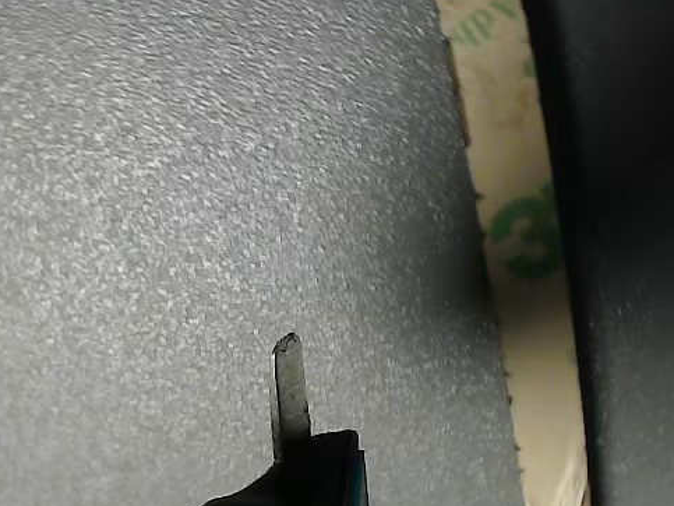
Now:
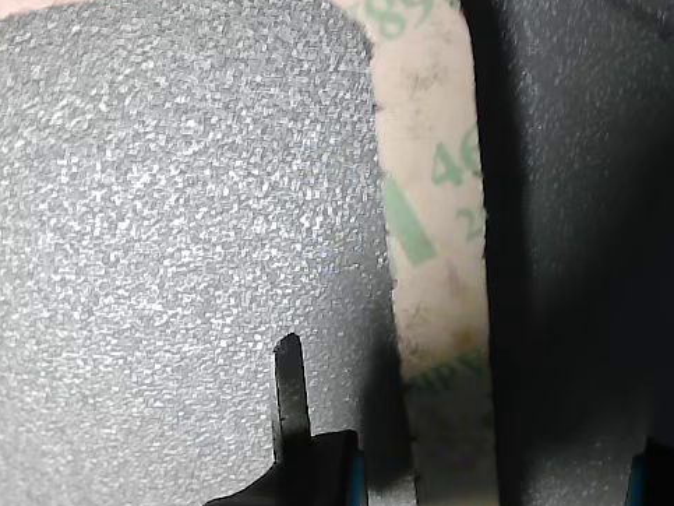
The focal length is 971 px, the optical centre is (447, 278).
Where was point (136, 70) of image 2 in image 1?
out of view
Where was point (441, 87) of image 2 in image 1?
out of view
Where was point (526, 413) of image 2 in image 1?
[563, 81]
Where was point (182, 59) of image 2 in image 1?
out of view
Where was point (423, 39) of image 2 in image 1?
out of view
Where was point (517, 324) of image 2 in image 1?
out of view
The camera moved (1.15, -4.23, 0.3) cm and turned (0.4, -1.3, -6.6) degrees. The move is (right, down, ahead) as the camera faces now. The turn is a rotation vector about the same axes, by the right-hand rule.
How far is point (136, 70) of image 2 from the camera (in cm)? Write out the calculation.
Match in image 1: out of view, so can't triangulate
Depth by eye ≈ 10.9 cm
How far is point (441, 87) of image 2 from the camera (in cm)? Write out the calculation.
Match in image 1: out of view, so can't triangulate
Depth by eye ≈ 10.5 cm
